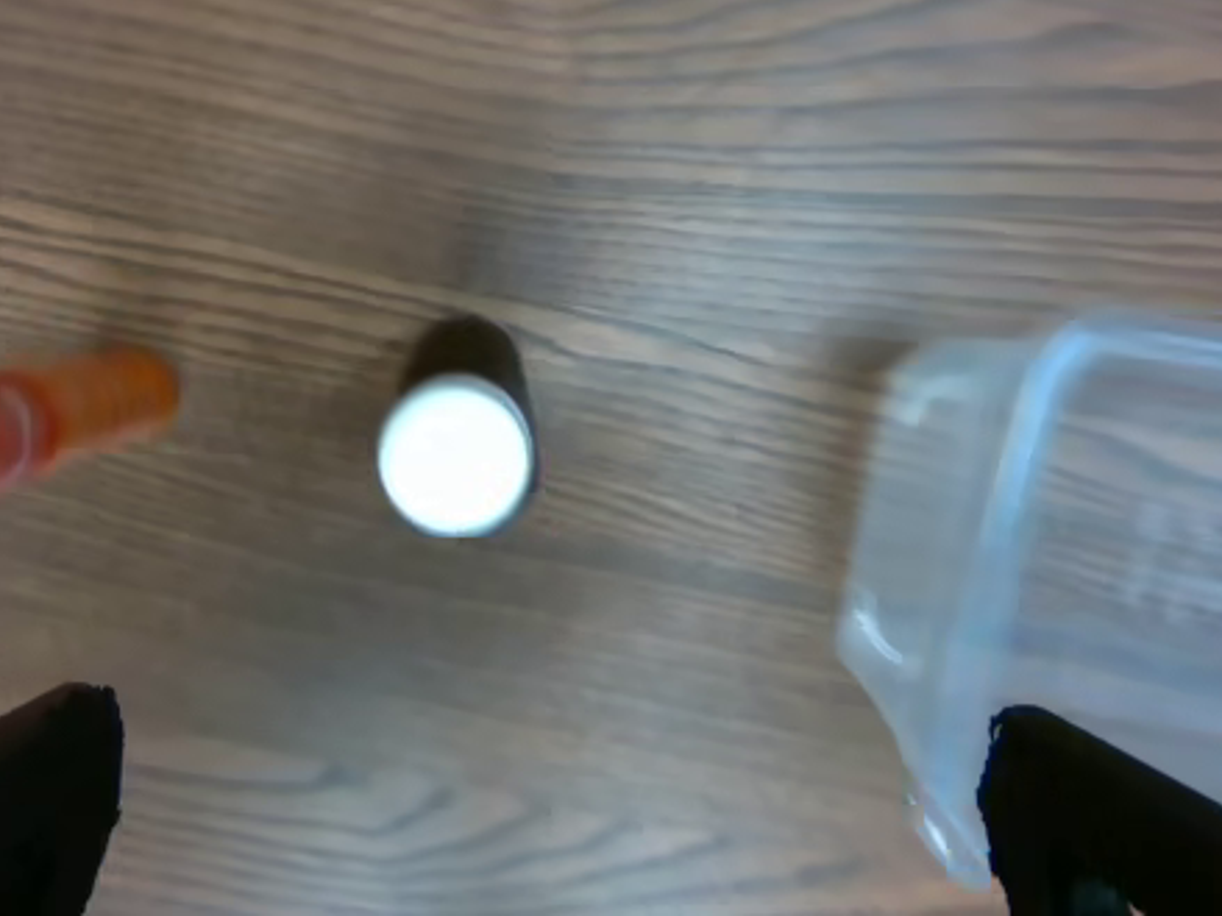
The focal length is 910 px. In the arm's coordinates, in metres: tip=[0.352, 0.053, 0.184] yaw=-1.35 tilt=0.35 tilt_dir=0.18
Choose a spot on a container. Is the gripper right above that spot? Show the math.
Container: at (1142, 566)
Spot straight below the gripper: (537, 457)
Gap right in the image ≈ 0.200 m
Gap up in the image ≈ -0.036 m
Image right, in the arm's axes = (cos(yaw), sin(yaw)) = (cos(-1.35), sin(-1.35)) = (0.219, -0.976)
Image up, in the arm's axes = (-sin(yaw), cos(yaw)) = (0.976, 0.219)
Move = gap right * image right + gap up * image up = 0.200 * (0.219, -0.976) + (-0.036) * (0.976, 0.219) = (0.009, -0.203) m
Goal = tip + move = (0.352, 0.053) + (0.009, -0.203) = (0.361, -0.150) m
Length of the move = sqrt(0.009^2 + (-0.203)^2) = 0.203 m
Lined up (within 0.02 m)? 0.203 >= 0.02, so no
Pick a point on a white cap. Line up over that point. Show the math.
White cap: at (455, 441)
Spot straight below the gripper: (537, 457)
Gap right in the image ≈ -0.016 m
Gap up in the image ≈ 0.020 m
Image right, in the arm's axes = (cos(yaw), sin(yaw)) = (cos(-1.35), sin(-1.35)) = (0.219, -0.976)
Image up, in the arm's axes = (-sin(yaw), cos(yaw)) = (0.976, 0.219)
Move = gap right * image right + gap up * image up = -0.016 * (0.219, -0.976) + 0.020 * (0.976, 0.219) = (0.016, 0.020) m
Goal = tip + move = (0.352, 0.053) + (0.016, 0.020) = (0.368, 0.073) m
Length of the move = sqrt(0.016^2 + 0.020^2) = 0.026 m
Already lined up (within 0.02 m)? 0.026 >= 0.02, so no
